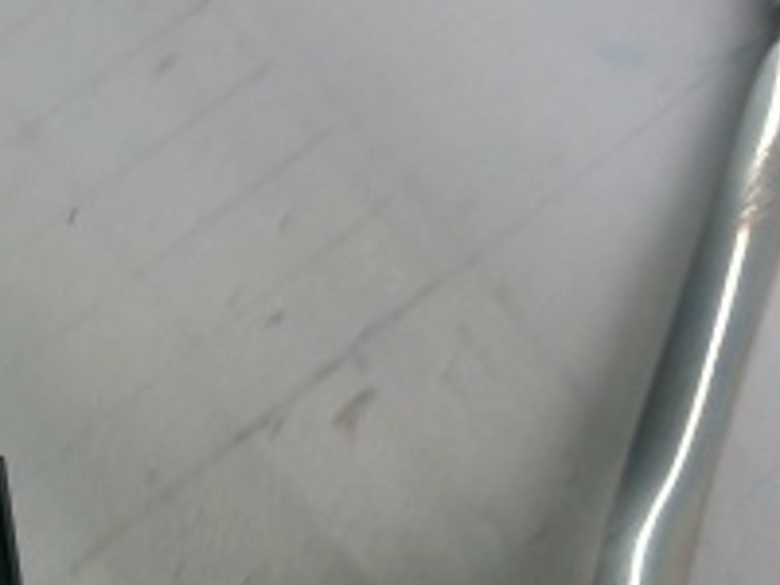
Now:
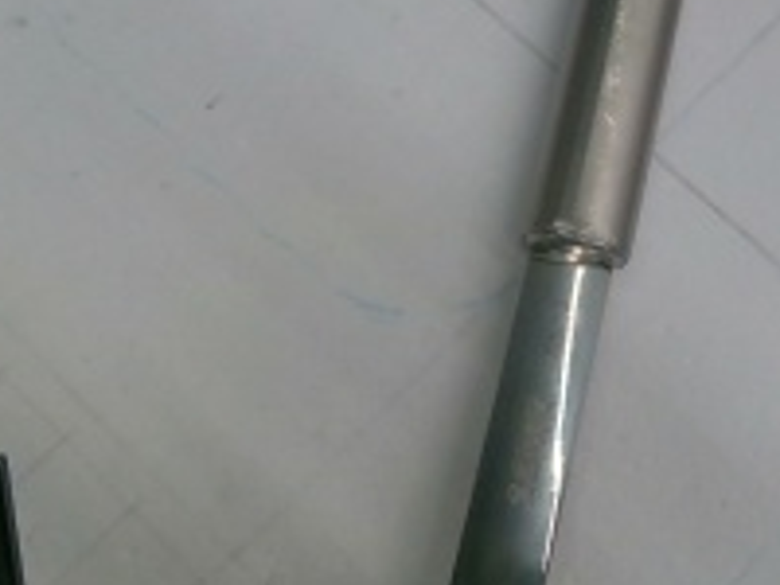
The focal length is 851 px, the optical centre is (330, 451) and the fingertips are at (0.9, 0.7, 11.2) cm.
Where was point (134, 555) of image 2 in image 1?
[380, 249]
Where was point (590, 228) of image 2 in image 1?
out of view
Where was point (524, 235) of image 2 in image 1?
out of view
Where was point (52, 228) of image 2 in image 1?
out of view
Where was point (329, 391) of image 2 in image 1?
[570, 125]
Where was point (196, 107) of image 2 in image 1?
out of view
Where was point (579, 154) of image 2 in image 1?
out of view
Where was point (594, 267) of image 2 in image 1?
out of view
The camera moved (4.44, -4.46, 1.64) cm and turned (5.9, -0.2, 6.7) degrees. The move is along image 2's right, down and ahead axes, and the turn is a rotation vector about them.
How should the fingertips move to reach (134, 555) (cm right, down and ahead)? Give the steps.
Same point in image 1: (380, 249)
Lens distortion: small
Corrected for the turn = (380, 249) rotated by (-5.9, 0.2, -6.7) degrees = (364, 335)
Shift in x = 364 - 134 = 230 px
Pixels from centre = 364 - 330 = 34 px
Depth = (focal length * move right - pixels from centre * move ahead) / shift = (851 * 4.44 - 34 * 1.64) / 230 = (3778.44 - 55.76) / 230 = 3722.68 / 230 = 16.2 cm
Right of the camera = (x - centre x) * depth / focal length = (134 - 330) * 16.2 / 851 = -3.7 cm
Down from the camera = (y - centre y) * depth / focal length = (555 - 451) * 16.2 / 851 = 2.0 cm
From the fingertips = (right, down, depth) - fingertips = (-3.7, 2.0, 16.2) - (0.9, 0.7, 11.2) = (-4.6, 1.3, 5.0) cm
Would the fingertips close on that exact spot? no
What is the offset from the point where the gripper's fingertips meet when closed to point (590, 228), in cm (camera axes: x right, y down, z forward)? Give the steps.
Same point in image 1: out of view, so can't triangulate
Depth by eye: about 16.5 cm
Right of the camera = (x - centre x) * depth / focal length = (590 - 330) * 16.5 / 851 = 5.0 cm
Down from the camera = (y - centre y) * depth / focal length = (228 - 451) * 16.5 / 851 = -4.3 cm
From the fingertips = (right, down, depth) - fingertips = (5.0, -4.3, 16.5) - (0.9, 0.7, 11.2) = (4.1, -5.0, 5.3) cm
Would the fingertips close on that exact spot? no
